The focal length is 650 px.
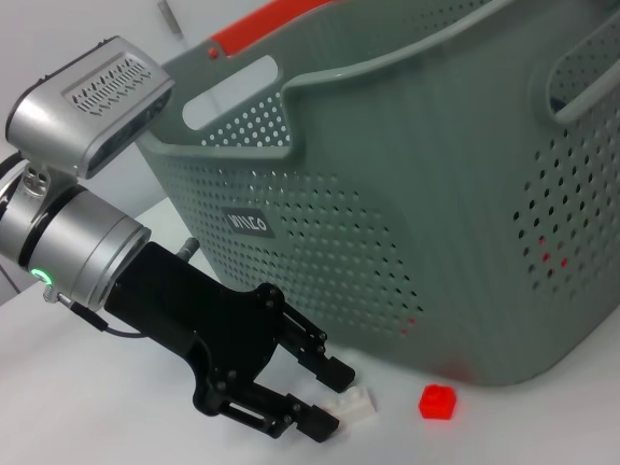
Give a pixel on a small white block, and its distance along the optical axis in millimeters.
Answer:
(355,402), 395 millimeters

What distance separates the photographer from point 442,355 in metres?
0.36

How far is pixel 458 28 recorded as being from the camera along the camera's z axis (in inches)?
10.04

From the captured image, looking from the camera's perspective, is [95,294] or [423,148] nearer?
[423,148]

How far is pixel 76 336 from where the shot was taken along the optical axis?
0.64 m

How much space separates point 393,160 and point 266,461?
20.2cm

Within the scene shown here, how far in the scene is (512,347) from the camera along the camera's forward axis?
33.7 centimetres

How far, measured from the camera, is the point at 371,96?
0.27 meters

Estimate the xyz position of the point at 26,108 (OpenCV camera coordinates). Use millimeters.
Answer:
(-132, -58, 306)

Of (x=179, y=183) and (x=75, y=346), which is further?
(x=75, y=346)

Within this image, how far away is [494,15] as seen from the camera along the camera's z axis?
0.26 m

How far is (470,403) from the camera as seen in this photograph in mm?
360

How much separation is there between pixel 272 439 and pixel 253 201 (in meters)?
0.14

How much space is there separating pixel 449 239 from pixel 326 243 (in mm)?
85

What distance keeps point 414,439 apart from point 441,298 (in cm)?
8.2

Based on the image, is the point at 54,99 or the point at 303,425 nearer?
the point at 54,99

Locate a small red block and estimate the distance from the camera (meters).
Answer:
[438, 402], 0.358 meters

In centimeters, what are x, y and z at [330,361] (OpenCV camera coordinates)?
(1.3, 7.9, 40.3)

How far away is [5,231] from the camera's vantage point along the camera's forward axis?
0.34 m

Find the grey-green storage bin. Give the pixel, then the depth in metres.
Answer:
(385, 180), 0.302 metres
